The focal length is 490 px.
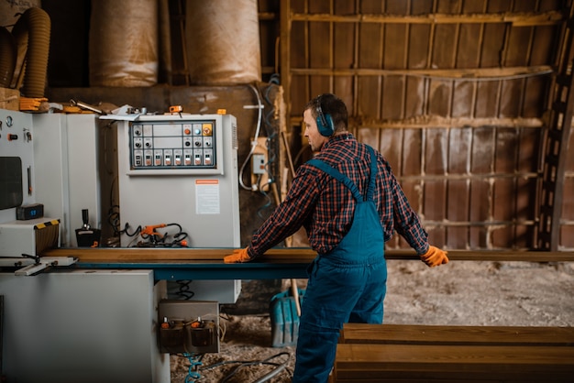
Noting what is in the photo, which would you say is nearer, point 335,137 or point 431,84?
point 335,137

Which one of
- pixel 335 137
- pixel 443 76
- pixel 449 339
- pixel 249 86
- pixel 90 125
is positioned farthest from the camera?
pixel 443 76

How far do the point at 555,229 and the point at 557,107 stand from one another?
1455 mm

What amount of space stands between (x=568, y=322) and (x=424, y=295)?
4.33 feet

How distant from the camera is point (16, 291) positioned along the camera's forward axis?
2.63 metres

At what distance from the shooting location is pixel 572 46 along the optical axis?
5.48 metres

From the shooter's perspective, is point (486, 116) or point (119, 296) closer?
point (119, 296)

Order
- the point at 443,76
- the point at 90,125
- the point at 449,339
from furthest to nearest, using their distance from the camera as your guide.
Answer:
the point at 443,76 → the point at 90,125 → the point at 449,339

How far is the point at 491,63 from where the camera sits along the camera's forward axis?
229 inches

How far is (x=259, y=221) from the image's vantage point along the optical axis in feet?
14.5

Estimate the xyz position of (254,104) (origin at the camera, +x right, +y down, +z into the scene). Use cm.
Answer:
(-28, -76, 431)

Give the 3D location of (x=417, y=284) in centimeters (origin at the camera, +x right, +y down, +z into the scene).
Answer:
(146, 104, 553)

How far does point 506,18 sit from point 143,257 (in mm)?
4874

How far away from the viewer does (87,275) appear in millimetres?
2588

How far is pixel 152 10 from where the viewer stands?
14.5 ft

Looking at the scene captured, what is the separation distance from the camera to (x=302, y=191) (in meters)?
2.35

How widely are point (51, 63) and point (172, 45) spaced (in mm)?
1325

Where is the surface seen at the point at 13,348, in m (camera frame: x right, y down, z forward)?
(-1.48, 0.85, 2.68)

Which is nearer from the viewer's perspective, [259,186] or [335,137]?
[335,137]

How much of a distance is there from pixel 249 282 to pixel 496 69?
3815 millimetres

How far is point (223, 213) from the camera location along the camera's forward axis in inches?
128

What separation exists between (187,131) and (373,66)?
332 centimetres

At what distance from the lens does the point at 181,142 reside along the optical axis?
3.15 meters
